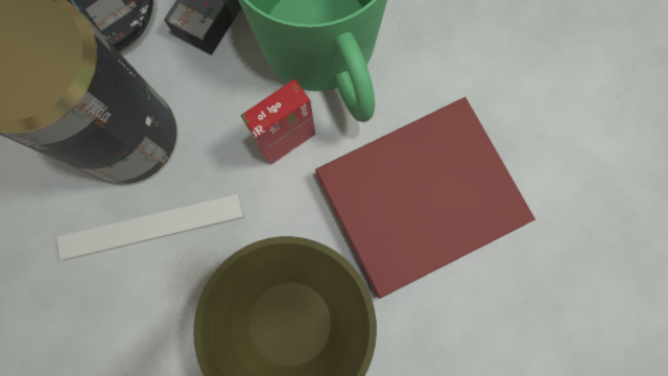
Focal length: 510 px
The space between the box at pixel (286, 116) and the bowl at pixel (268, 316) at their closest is 50 millimetres.
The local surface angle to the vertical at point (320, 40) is 3 deg.
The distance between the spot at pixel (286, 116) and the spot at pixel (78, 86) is 100 millimetres.
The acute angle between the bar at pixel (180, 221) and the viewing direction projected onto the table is 80 deg.
